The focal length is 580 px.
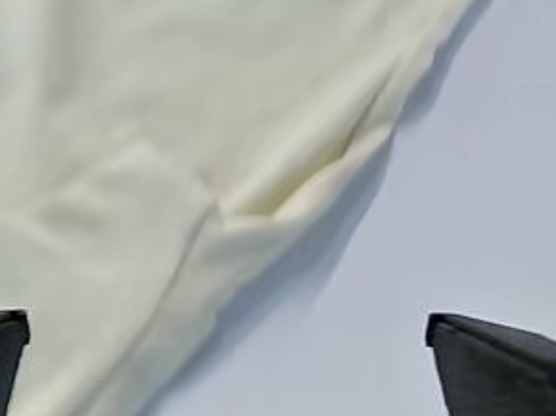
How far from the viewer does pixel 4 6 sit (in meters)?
0.213

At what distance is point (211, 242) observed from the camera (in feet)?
0.597

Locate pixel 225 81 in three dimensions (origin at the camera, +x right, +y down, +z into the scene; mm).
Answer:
(-19, -44, 214)

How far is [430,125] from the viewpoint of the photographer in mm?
222

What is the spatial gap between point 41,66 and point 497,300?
0.565 feet

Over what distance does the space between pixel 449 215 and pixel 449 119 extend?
0.130 ft

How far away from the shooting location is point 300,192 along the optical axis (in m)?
0.198

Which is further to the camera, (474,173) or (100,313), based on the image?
(474,173)

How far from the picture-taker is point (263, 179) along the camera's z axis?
19.7cm

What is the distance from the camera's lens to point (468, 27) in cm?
24.8

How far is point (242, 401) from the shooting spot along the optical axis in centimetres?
16.1

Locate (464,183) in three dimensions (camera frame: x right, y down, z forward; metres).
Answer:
(0.065, -0.008, 0.213)

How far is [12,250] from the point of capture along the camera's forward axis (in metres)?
0.168

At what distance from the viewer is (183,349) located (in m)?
0.164

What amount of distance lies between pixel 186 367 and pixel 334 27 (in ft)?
0.469

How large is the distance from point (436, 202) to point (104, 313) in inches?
4.62

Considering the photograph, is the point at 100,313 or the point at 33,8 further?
the point at 33,8

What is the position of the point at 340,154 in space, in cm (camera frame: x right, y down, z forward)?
(2.1, -1.8, 20.8)

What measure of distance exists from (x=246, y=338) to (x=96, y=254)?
52 mm

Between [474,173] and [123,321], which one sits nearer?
[123,321]

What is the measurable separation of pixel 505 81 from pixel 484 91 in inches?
0.43
